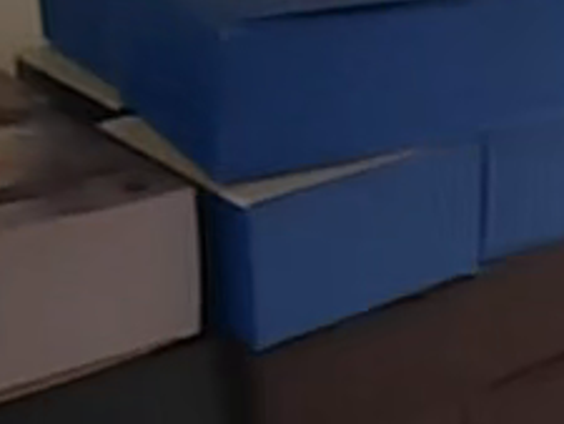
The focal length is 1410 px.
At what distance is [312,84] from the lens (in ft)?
1.26

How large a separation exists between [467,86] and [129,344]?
0.411ft

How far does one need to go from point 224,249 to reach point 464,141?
85 millimetres

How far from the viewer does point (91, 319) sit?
37.4 cm

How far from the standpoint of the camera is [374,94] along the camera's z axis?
0.40 m

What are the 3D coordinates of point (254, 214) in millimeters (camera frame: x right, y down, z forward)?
(-7, 1, 379)

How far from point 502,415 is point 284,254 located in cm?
12.9

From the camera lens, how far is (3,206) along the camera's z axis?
360 mm

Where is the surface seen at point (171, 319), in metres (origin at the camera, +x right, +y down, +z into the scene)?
(-0.030, 0.030, 0.388)

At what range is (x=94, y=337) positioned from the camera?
37.6 cm

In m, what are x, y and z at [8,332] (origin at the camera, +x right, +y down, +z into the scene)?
(-0.069, 0.031, 0.359)

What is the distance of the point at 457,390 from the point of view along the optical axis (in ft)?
1.50

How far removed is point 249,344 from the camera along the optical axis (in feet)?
1.29

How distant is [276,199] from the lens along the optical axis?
0.38m

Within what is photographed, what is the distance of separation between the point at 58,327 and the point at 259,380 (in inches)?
2.45

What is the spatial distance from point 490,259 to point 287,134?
9.6 cm

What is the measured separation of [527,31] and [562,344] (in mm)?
121

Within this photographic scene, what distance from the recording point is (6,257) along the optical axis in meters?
0.35
